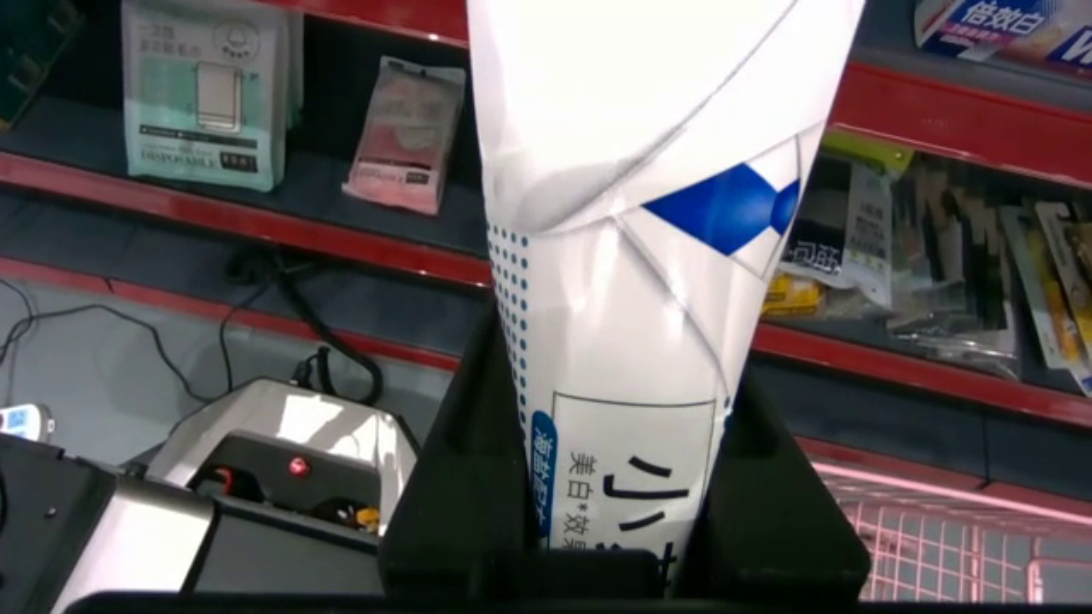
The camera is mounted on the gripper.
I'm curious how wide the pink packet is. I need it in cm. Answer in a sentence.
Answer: The span of the pink packet from edge to edge is 11.4 cm.
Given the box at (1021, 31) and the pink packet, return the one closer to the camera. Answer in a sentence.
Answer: Checking the box at (1021, 31) against the pink packet, the one with less depth is the box.
